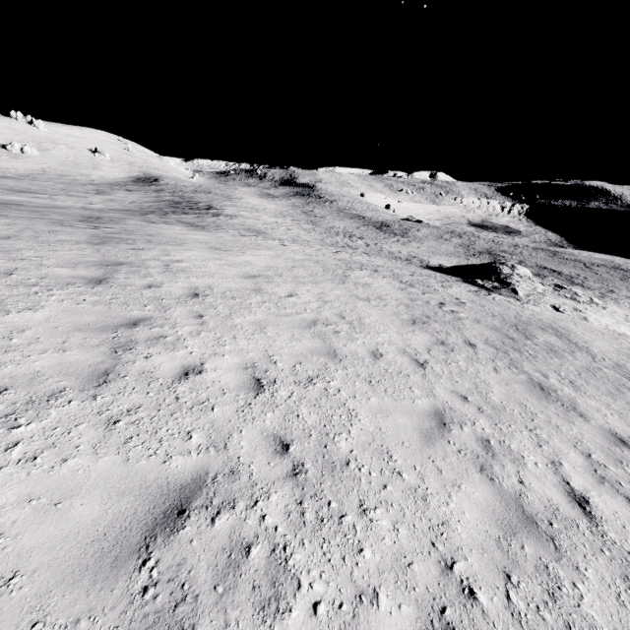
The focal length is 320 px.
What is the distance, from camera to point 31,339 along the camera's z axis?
190 inches

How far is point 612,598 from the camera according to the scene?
313 centimetres

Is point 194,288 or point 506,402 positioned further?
point 194,288

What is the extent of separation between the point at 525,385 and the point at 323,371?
5.31 metres

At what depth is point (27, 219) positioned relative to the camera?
1223cm

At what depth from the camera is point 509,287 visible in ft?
79.9

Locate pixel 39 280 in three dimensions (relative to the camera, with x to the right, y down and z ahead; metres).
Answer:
(-5.86, -0.74, 6.71)

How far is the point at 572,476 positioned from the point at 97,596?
606cm

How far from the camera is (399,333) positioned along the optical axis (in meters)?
9.32

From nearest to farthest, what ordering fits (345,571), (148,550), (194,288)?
(148,550), (345,571), (194,288)

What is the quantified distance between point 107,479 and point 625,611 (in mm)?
5166

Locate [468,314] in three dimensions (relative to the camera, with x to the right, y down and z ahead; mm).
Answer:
(6773, -22, 13938)

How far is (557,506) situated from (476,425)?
5.04 ft

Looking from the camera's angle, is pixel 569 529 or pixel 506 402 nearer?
pixel 569 529

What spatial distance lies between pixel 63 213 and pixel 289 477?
1933 centimetres

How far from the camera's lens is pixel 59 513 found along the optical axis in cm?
268

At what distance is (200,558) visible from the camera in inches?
103

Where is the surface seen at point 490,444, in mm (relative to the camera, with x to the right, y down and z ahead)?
(2846, 2096, 5102)

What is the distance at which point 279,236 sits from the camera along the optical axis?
30.4 metres

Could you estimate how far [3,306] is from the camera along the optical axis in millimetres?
5406

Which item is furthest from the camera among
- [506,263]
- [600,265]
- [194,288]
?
[600,265]

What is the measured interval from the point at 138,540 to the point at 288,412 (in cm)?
234
